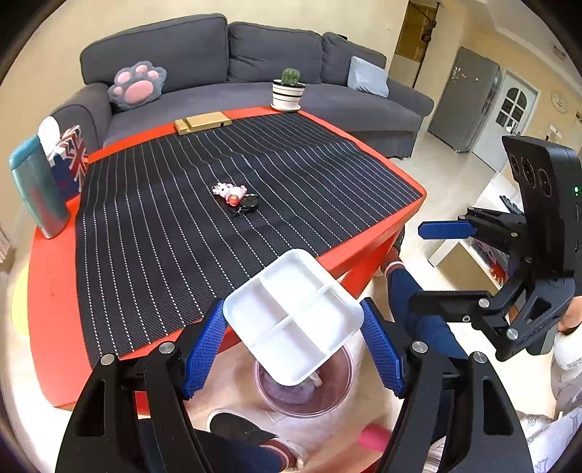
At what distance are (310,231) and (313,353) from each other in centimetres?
19.1

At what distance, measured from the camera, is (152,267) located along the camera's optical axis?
0.689 feet

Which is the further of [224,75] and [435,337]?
[224,75]

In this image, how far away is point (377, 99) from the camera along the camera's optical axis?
121.8cm

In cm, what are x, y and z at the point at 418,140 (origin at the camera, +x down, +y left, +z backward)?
(-127.8, -152.2, -218.7)

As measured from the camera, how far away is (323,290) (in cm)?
11.6

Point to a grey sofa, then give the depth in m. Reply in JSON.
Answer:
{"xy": [236, 62], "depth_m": 0.900}

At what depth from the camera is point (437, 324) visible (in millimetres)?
421

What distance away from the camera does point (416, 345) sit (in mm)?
71

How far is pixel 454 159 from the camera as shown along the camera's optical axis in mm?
2180

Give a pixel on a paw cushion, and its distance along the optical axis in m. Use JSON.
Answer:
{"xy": [138, 84], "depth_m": 0.587}

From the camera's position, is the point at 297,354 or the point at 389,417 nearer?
the point at 297,354

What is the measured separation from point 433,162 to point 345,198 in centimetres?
215.5

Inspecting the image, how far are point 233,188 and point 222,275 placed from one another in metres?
0.13

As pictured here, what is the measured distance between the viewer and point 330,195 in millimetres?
335

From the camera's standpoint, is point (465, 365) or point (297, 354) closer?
point (465, 365)

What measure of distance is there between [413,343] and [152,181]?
0.37m

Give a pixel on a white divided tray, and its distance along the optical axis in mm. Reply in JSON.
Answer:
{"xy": [293, 317], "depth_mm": 108}

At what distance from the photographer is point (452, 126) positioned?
7.797ft

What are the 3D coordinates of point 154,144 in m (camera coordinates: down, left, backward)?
(-0.218, 0.297, -0.376)
